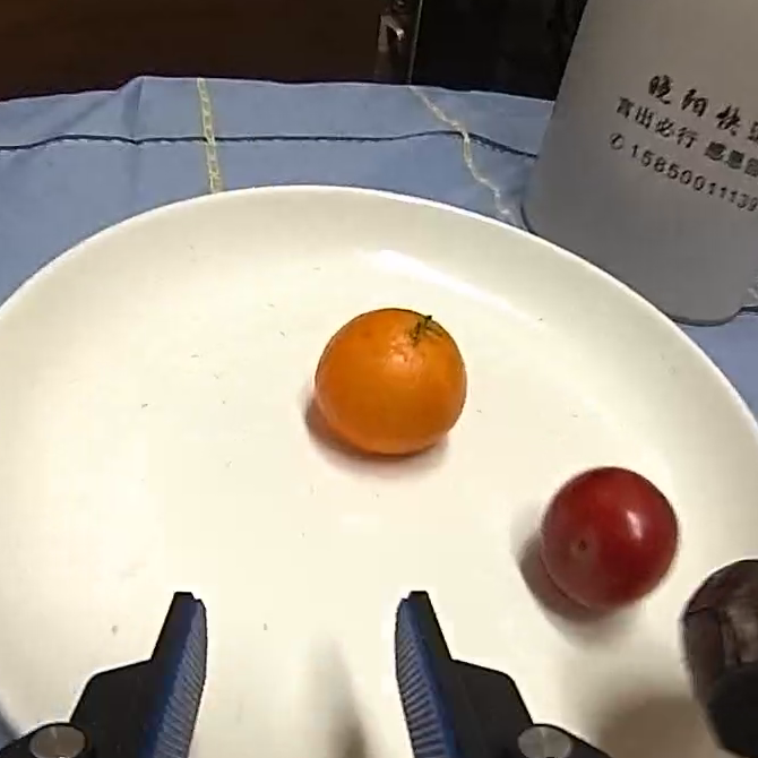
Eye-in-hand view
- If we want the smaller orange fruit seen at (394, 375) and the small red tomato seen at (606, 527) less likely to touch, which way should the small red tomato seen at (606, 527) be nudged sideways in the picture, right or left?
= right
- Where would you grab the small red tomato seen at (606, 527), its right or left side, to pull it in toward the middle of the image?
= left
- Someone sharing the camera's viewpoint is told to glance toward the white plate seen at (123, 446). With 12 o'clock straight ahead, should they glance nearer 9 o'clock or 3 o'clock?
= 9 o'clock
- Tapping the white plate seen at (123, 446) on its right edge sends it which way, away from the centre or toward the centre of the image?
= away from the centre
